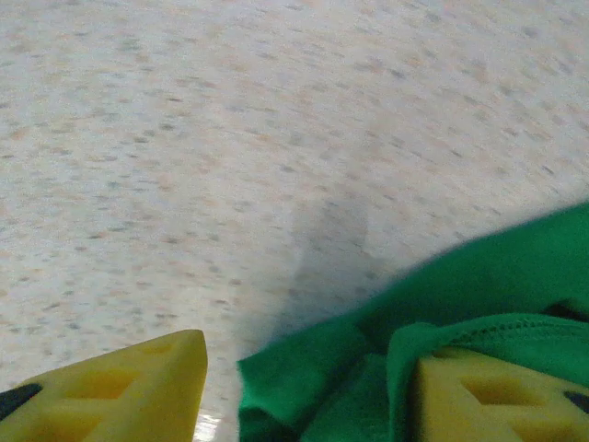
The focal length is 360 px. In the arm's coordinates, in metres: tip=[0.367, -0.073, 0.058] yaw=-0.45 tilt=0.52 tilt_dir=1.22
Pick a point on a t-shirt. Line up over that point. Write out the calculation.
T-shirt: pixel (460, 295)
Going straight down, the gripper lands at: (303, 327)
Offset right in the picture ≈ 0.054 m
Offset up in the picture ≈ 0.010 m
Picture right, in the arm's axes = (cos(yaw), sin(yaw)) = (cos(-0.45), sin(-0.45)) = (0.900, -0.435)
Picture up, in the arm's axes = (-sin(yaw), cos(yaw)) = (0.435, 0.900)
Move = offset right * picture right + offset up * picture up = 0.054 * (0.900, -0.435) + 0.010 * (0.435, 0.900) = (0.053, -0.014) m
New position = tip + move = (0.367, -0.073) + (0.053, -0.014) = (0.420, -0.087) m
Length of the move = sqrt(0.053^2 + (-0.014)^2) = 0.055 m
Lined up to begin with (within 0.02 m)? 0.055 >= 0.02, so no
